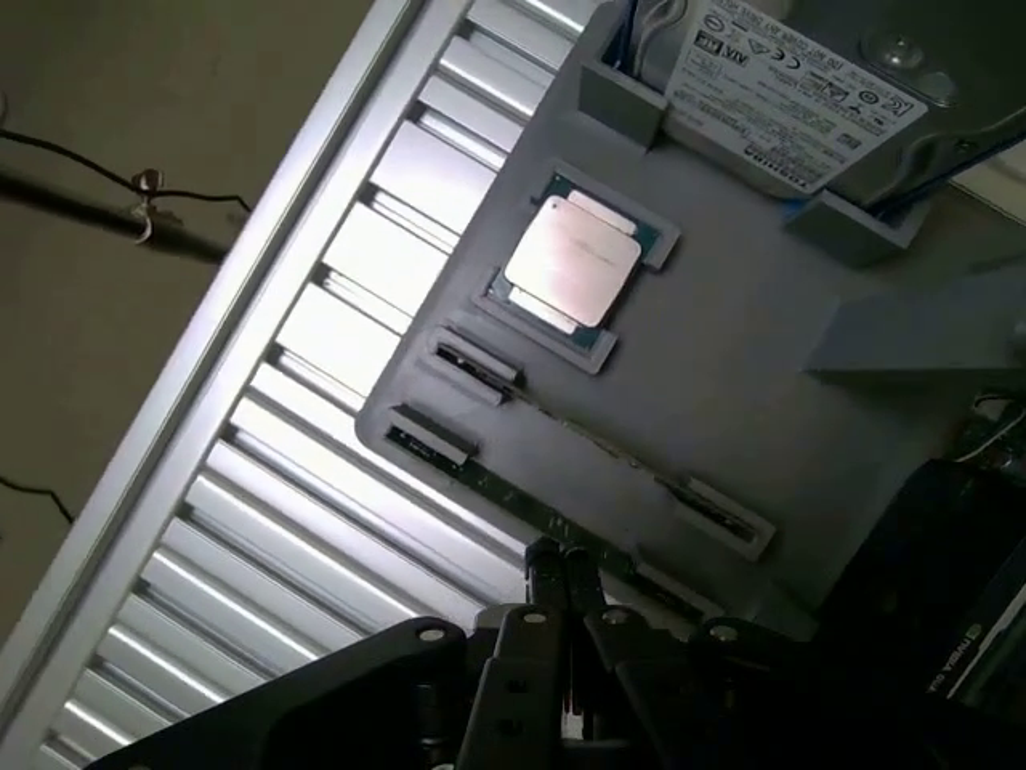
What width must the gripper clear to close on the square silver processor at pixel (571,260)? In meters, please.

Approximately 0.042 meters.

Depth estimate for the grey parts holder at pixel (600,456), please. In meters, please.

Approximately 0.251 meters.

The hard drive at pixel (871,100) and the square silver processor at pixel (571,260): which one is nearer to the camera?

The hard drive.

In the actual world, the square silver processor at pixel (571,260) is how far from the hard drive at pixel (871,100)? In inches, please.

Approximately 4.3 inches.

